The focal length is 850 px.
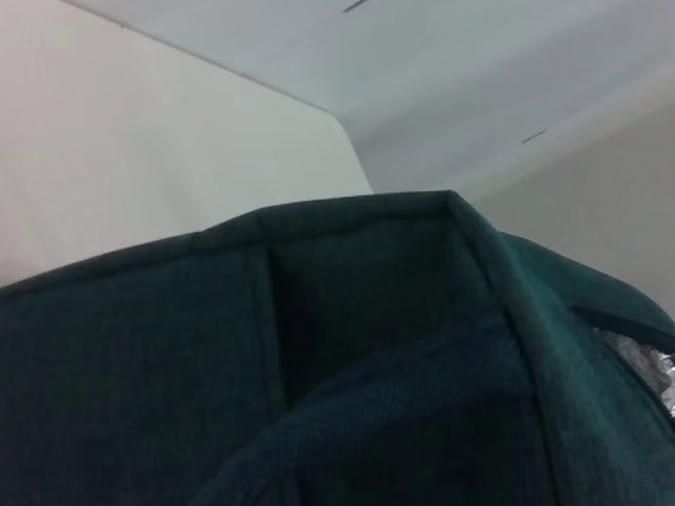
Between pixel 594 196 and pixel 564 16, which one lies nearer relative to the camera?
pixel 564 16

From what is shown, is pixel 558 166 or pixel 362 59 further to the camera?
pixel 558 166

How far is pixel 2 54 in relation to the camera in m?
0.43

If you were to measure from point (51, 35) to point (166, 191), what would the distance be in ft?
0.35

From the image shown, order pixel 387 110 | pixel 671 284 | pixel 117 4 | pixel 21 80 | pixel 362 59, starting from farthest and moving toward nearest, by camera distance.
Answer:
pixel 671 284
pixel 387 110
pixel 362 59
pixel 117 4
pixel 21 80

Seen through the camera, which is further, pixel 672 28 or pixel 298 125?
pixel 672 28

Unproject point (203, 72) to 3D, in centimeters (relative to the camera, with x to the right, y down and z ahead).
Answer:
(-9.9, -13.4, 63.4)

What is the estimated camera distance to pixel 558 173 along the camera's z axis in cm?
146.7

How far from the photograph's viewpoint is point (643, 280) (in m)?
1.45

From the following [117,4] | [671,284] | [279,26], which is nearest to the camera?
[117,4]

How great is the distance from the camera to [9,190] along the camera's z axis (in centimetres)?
39.7

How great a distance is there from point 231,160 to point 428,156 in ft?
1.85

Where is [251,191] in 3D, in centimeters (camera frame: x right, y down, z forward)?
(-6.3, -4.4, 62.1)

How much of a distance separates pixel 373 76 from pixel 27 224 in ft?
1.51

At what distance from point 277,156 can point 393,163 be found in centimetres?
43.0

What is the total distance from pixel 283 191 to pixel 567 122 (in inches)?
27.59

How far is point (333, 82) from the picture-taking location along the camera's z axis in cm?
77.8

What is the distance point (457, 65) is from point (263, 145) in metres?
0.27

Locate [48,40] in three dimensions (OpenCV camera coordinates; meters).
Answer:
(-0.158, -0.117, 0.476)

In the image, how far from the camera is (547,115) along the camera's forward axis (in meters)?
1.17

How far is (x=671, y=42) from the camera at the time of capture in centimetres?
106.1

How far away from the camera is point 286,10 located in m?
0.61

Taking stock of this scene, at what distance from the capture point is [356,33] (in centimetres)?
69.5
